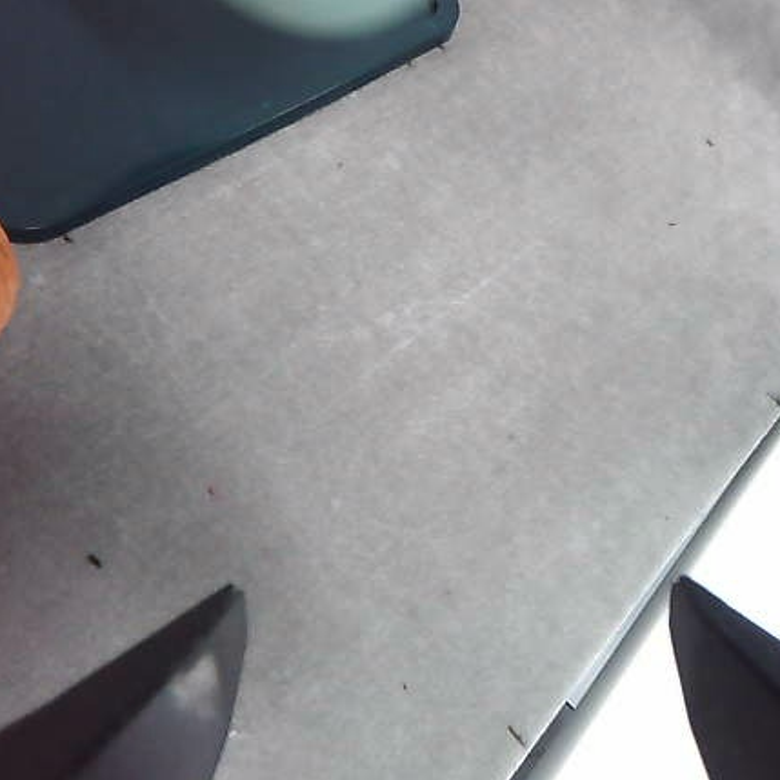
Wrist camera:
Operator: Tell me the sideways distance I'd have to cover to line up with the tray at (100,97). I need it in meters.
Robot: left 0.145
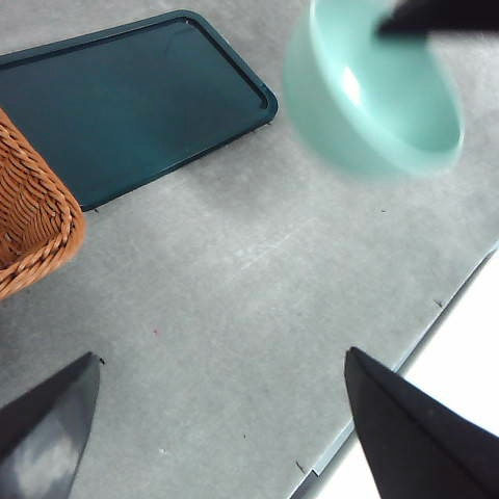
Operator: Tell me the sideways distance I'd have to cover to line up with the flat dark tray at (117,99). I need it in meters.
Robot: left 0.099
